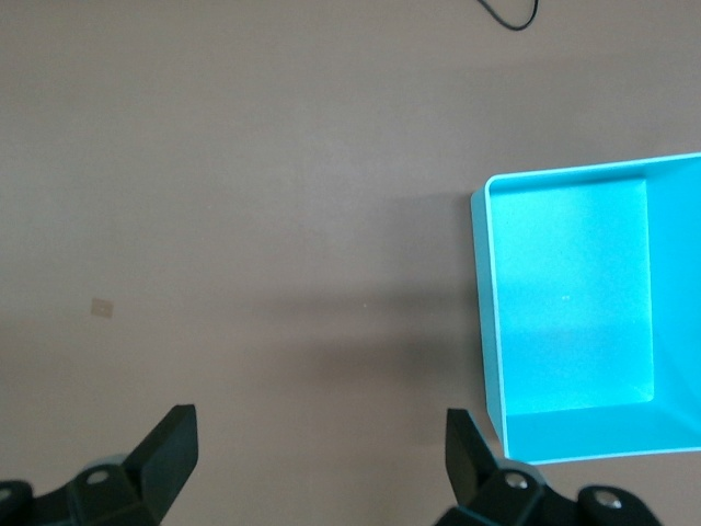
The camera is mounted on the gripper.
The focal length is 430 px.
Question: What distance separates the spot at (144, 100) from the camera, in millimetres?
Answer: 535 mm

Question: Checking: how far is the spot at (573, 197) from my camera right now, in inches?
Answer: 20.8 in

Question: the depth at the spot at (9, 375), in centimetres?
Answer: 57.5 cm

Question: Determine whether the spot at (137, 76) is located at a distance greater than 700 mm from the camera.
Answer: No

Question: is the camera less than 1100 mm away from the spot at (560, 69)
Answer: Yes

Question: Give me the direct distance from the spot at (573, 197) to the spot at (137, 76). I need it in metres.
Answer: 0.572 m

